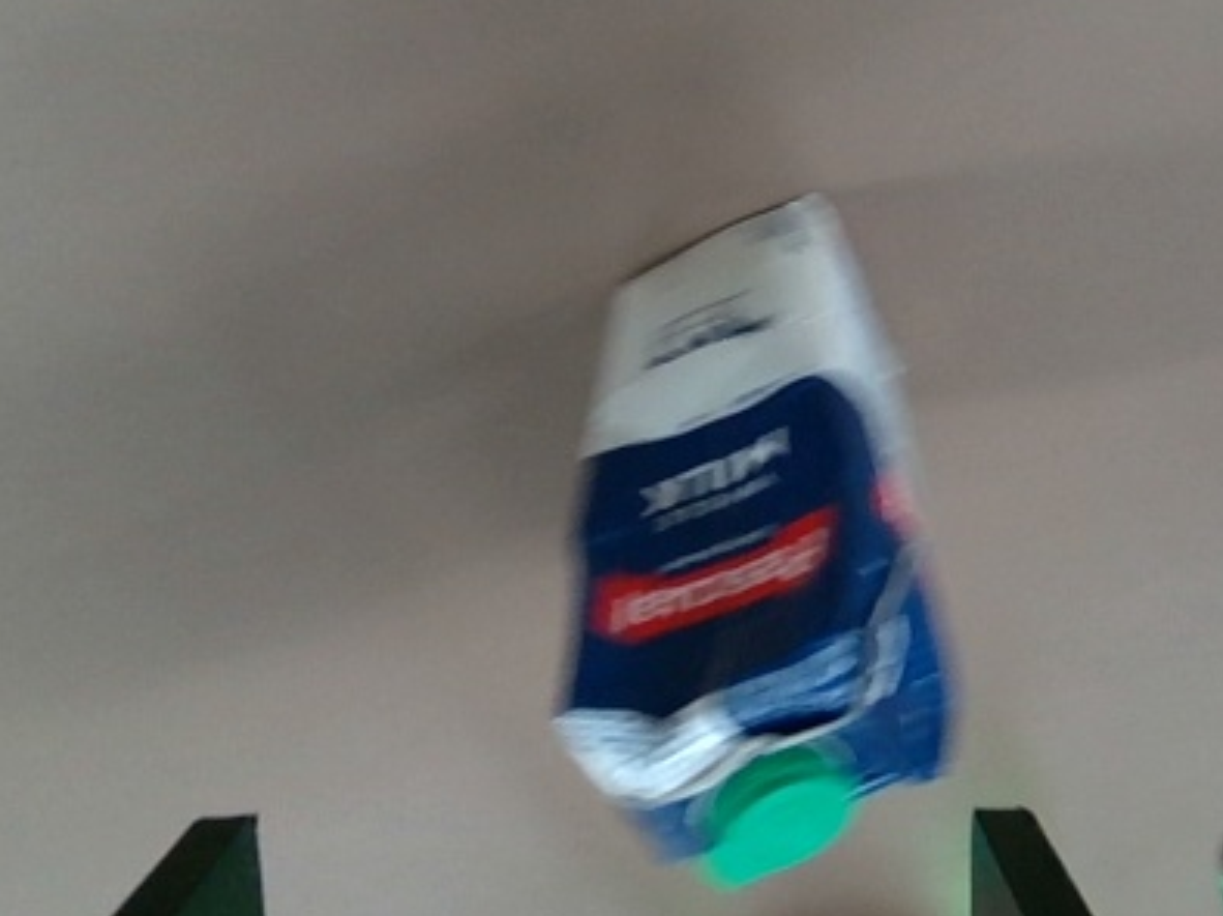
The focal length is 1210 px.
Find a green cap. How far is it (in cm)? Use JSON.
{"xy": [783, 808], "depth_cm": 24.9}
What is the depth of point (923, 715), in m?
0.272
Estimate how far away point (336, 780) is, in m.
0.549
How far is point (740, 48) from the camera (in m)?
0.368
